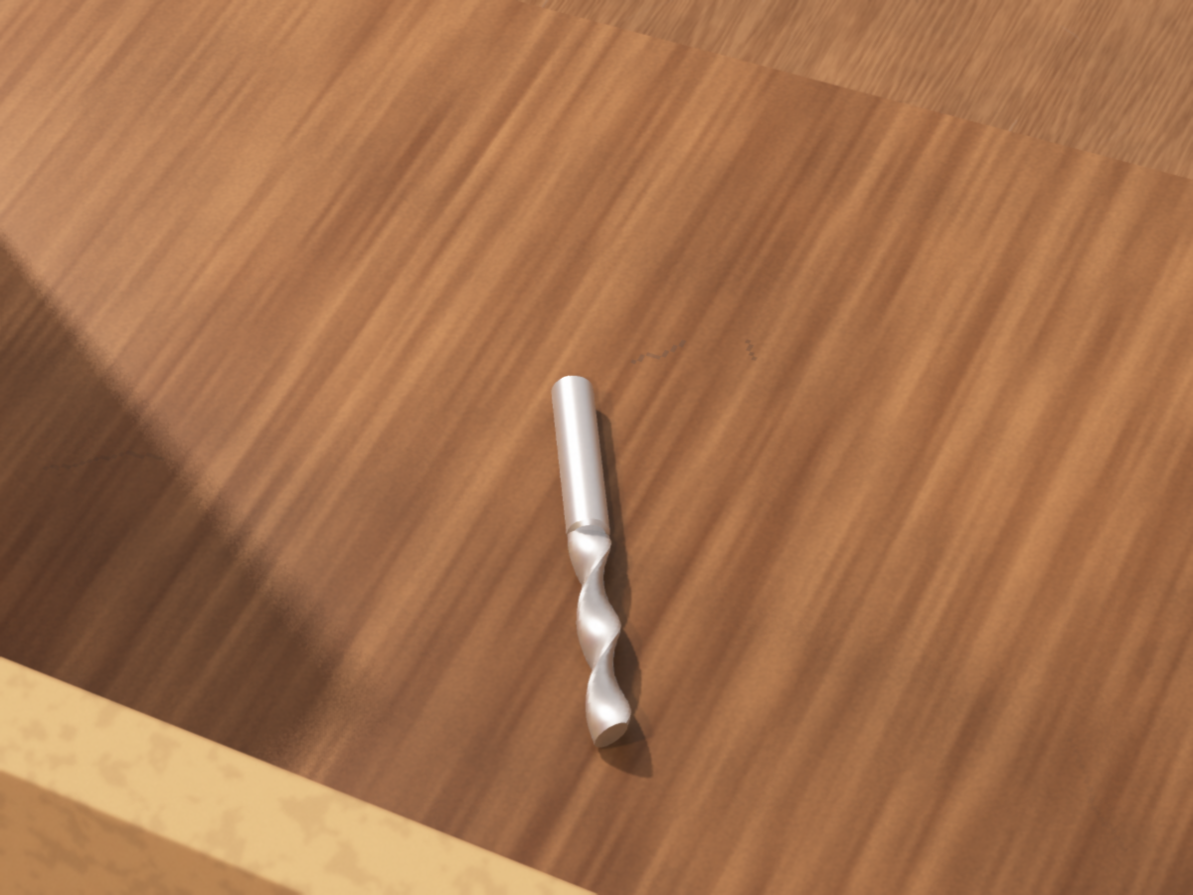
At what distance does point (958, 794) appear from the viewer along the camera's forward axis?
511mm

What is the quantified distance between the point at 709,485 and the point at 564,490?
0.073ft

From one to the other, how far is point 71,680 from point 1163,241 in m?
0.186

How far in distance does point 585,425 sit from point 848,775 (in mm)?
72

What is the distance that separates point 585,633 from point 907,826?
55mm

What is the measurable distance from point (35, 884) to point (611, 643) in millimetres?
282

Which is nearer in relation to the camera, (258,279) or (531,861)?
(531,861)

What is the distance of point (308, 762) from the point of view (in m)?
0.518

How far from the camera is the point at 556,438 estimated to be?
555 millimetres

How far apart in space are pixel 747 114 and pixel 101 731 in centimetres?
38.3

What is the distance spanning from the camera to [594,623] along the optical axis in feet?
1.733

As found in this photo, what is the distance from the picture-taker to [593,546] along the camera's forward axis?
0.538 metres

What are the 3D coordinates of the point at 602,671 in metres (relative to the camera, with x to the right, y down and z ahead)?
(0.001, 0.031, 0.521)

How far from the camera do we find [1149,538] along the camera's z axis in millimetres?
543

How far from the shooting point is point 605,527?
0.541 m

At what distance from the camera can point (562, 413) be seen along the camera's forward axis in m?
0.556

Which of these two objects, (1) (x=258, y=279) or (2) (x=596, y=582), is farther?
(1) (x=258, y=279)

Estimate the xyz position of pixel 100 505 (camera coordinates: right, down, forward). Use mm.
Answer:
(-74, 9, 553)

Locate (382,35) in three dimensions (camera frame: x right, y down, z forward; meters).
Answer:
(-0.036, -0.069, 0.626)

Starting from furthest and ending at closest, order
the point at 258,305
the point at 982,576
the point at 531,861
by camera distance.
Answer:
1. the point at 258,305
2. the point at 982,576
3. the point at 531,861

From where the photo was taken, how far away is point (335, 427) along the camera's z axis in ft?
1.846

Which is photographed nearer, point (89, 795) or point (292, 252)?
point (89, 795)

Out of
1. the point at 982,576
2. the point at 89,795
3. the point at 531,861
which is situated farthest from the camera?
the point at 982,576
